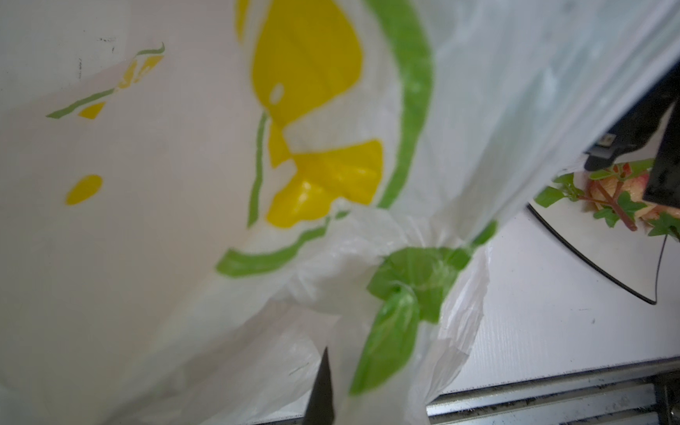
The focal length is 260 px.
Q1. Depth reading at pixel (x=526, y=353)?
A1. ~28.3 cm

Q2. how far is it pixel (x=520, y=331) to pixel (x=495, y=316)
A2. ~3.6 cm

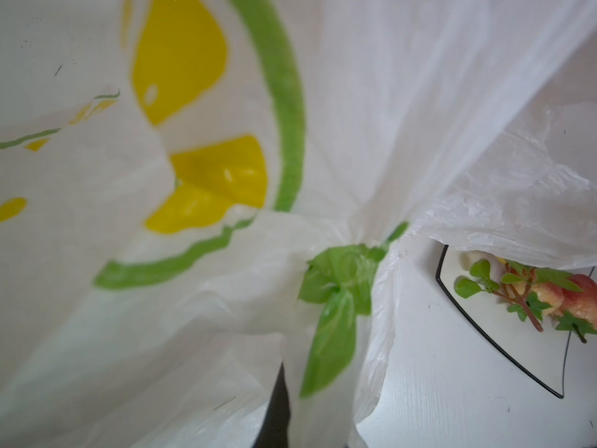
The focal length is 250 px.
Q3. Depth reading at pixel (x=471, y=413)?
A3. ~29.2 cm

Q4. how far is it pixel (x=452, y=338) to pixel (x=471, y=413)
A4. ~8.2 cm

